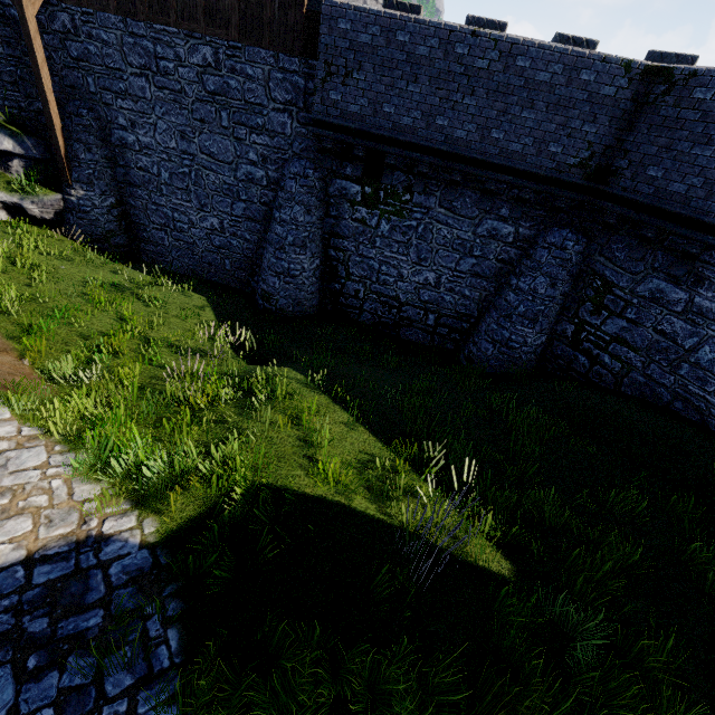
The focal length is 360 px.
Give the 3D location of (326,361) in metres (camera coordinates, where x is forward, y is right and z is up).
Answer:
(10.55, -0.91, -0.12)

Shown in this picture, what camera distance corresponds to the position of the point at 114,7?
421 inches

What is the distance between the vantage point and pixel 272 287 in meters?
12.6

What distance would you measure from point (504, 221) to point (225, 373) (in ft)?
30.5

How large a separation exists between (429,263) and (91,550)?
11.2 meters

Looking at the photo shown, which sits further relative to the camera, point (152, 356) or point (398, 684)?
point (152, 356)

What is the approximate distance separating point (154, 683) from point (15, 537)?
2.37 m

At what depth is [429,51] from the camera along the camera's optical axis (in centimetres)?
898

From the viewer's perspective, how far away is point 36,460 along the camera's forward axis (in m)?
4.89

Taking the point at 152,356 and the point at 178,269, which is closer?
the point at 152,356

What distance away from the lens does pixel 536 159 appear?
9523 millimetres

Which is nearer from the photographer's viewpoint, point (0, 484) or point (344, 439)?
point (0, 484)

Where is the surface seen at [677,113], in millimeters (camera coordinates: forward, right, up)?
(7895, 7068, 5390)

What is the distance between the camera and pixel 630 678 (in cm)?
391

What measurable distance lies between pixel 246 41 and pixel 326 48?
8.72 ft

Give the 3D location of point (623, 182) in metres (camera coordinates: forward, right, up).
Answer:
(8.93, 6.66, 4.37)

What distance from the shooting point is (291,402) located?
7516 mm

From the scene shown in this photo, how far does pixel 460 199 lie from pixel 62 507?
1160 centimetres

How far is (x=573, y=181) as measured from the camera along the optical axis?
952 cm

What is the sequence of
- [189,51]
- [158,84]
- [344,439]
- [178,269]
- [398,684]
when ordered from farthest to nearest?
1. [178,269]
2. [158,84]
3. [189,51]
4. [344,439]
5. [398,684]

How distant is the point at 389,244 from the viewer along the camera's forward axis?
12.3 metres

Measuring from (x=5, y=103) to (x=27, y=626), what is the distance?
1737cm

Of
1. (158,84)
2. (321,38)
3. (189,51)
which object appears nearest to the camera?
(321,38)
